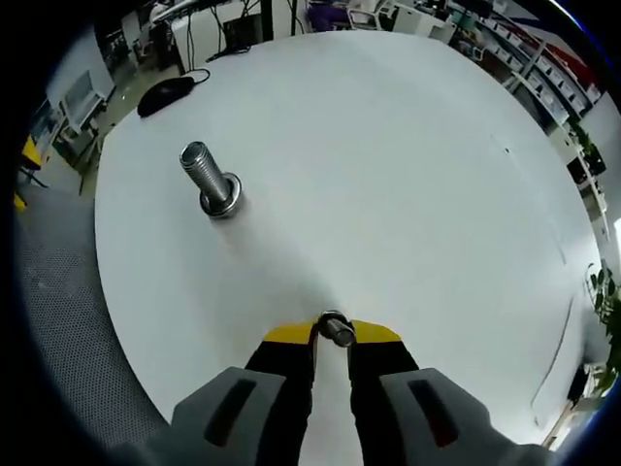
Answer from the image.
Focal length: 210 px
Question: What's the distance between the spot at pixel (233, 127) and the spot at pixel (208, 234) (cm)?
Answer: Roughly 12.1 centimetres

Question: Q: distance between the spot at pixel (476, 259) and the spot at pixel (213, 138) (cm)?
Answer: Roughly 29.2 centimetres

Question: The spot at pixel (210, 338) vs the spot at pixel (233, 127): is the first one nearer the camera? Return a boolean.
Answer: True

